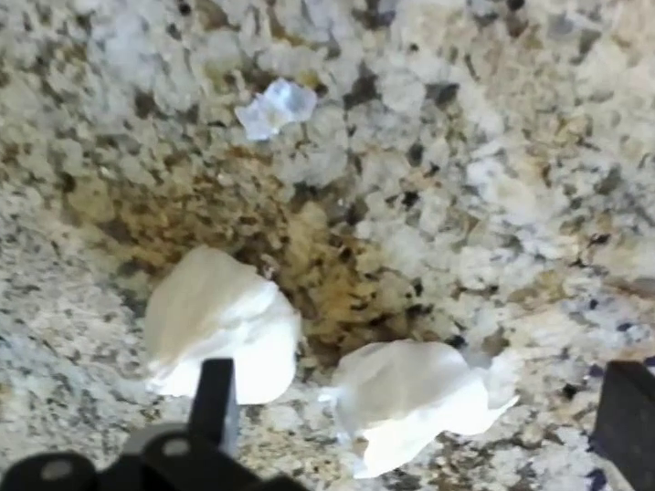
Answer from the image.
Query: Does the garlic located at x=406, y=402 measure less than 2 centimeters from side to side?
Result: No
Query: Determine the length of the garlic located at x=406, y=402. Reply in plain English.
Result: Somewhere around 7.1 centimeters.
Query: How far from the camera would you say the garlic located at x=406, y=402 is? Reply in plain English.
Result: Around 22.6 centimeters.
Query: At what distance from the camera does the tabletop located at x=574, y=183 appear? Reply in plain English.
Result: It's about 21.4 centimeters away.
